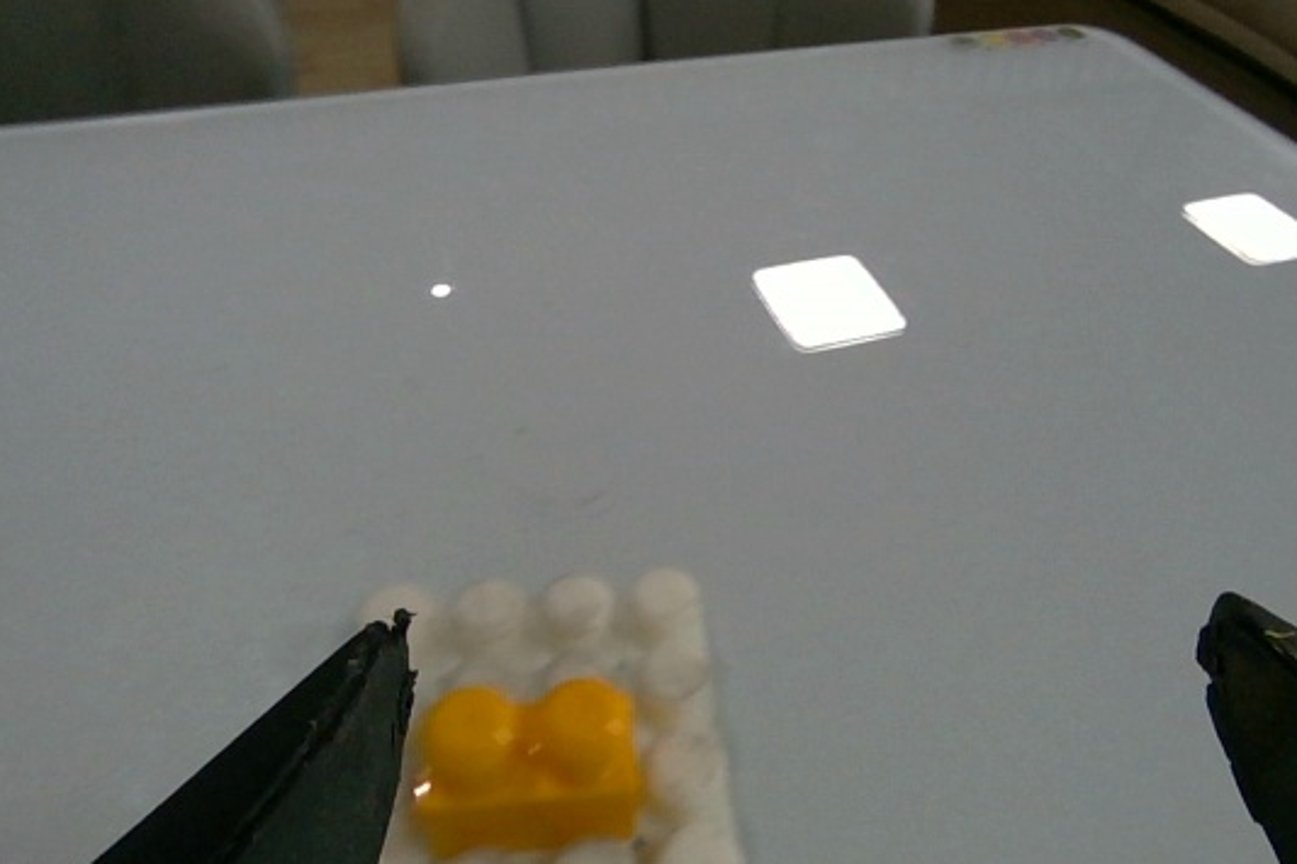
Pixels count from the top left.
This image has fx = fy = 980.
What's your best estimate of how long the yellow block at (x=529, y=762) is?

58 mm

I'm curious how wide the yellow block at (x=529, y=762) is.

39 mm

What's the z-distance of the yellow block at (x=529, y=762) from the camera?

255 mm

